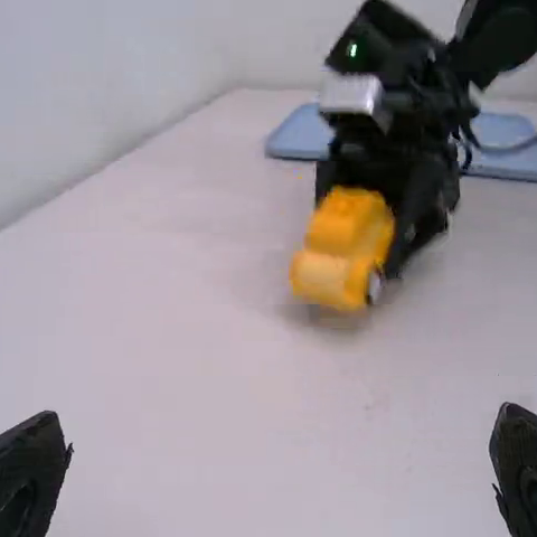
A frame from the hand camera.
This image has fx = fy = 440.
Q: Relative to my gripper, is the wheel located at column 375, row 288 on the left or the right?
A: right
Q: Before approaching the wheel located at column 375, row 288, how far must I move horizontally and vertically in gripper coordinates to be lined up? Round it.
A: 0.06 m to the right, 0.06 m down
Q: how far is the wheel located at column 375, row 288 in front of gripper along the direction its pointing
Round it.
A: 0.18 m
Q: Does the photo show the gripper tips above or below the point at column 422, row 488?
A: above
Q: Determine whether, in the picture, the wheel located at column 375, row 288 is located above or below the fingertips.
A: above
